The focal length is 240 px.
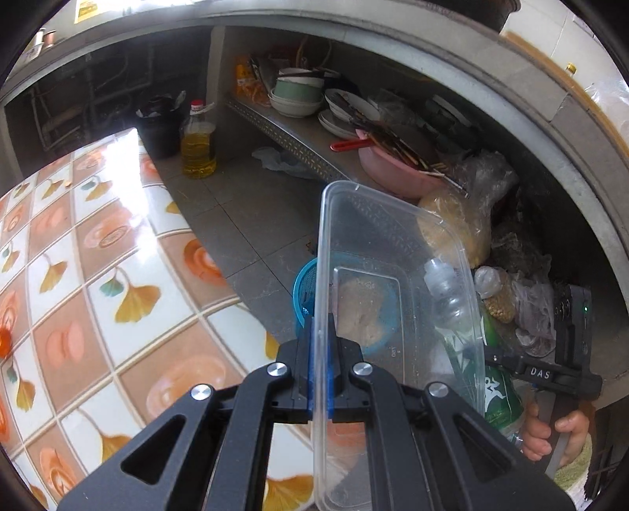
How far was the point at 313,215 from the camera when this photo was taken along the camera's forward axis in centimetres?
95.1

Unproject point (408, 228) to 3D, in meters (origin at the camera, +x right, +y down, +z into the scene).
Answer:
(0.074, -0.029, 0.181)

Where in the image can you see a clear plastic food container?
[376, 252]

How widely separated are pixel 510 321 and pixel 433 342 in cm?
42.2

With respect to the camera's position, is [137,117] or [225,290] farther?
[137,117]

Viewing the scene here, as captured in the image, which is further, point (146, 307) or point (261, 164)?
point (261, 164)

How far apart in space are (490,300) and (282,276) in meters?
0.598

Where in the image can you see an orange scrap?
(4, 342)

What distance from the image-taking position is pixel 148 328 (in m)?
0.181

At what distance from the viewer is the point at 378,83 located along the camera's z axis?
2.143 ft

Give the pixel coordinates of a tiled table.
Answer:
(98,256)

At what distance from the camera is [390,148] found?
0.470 m

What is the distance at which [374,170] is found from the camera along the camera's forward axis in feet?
1.675

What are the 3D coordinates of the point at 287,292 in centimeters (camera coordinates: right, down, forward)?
(-8.5, 8.2, 74.6)

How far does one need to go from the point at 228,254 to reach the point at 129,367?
638 mm

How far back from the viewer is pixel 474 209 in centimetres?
44.5

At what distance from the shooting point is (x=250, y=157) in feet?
3.553

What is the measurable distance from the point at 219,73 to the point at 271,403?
99.2 cm

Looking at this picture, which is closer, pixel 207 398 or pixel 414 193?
pixel 207 398

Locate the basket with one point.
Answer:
(304,291)

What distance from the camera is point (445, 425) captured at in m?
0.049

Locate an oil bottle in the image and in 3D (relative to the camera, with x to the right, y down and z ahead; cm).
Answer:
(198, 142), at (-49.4, -52.7, 85.2)
